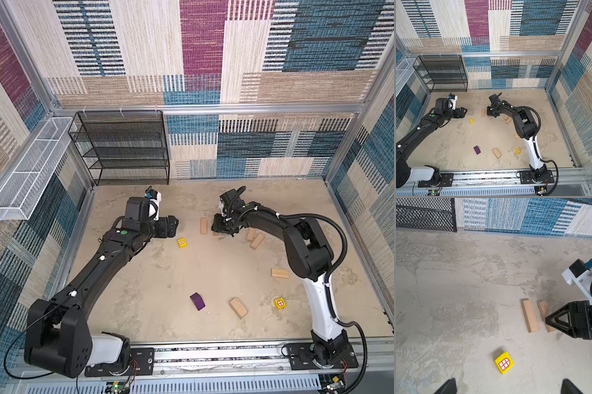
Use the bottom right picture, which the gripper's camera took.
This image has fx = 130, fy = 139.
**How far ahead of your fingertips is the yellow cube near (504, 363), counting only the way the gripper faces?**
0.11 metres.

